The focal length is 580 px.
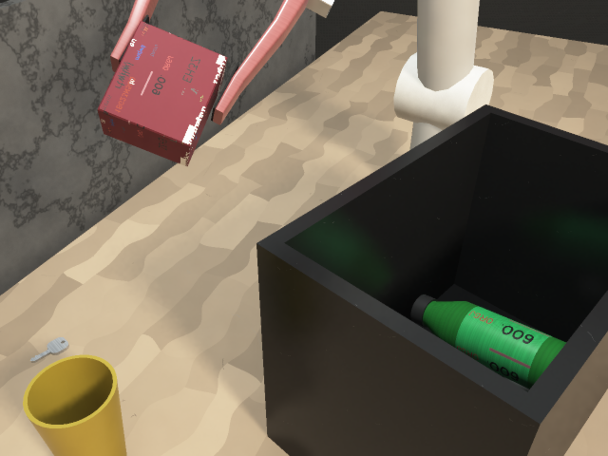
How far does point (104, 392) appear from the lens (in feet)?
1.562

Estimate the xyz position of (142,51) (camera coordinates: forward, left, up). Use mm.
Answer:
(341, 94, 103)

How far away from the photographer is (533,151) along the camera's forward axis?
535mm

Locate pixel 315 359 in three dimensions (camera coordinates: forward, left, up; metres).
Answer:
(0.401, -0.008, -0.090)

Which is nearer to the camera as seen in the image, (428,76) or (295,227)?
(295,227)

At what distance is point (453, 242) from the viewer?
620 millimetres

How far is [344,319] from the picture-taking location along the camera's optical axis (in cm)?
35.5

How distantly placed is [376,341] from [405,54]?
1.048m

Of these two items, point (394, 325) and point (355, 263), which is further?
point (355, 263)

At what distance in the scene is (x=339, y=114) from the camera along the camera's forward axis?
1.037 m

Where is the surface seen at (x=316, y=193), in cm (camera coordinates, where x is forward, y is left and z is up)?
(83.4, -1.8, 5.0)

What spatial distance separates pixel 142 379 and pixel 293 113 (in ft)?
1.979

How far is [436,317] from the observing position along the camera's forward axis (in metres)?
0.554

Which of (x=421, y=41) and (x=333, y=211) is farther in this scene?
(x=421, y=41)

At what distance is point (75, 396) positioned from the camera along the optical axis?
0.477m

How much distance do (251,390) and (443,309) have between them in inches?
7.85

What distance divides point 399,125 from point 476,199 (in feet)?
1.398

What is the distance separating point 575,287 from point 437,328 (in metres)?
0.144

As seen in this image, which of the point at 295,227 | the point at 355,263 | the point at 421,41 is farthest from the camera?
the point at 421,41

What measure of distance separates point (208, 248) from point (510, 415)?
0.500 m

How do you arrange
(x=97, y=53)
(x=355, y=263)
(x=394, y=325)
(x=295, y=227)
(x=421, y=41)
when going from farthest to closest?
(x=97, y=53) > (x=421, y=41) > (x=355, y=263) > (x=295, y=227) > (x=394, y=325)

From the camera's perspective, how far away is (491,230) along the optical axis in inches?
23.89

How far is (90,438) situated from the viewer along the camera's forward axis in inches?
16.88
